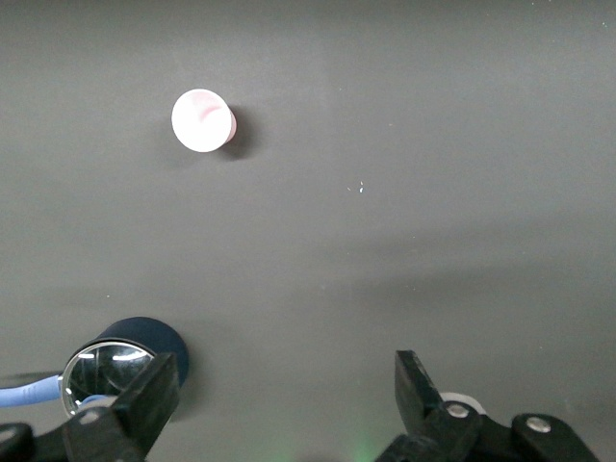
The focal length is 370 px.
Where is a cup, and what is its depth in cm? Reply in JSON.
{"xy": [204, 124], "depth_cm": 50.1}
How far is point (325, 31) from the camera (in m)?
0.519
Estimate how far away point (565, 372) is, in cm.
63.3
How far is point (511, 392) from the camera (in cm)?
64.2
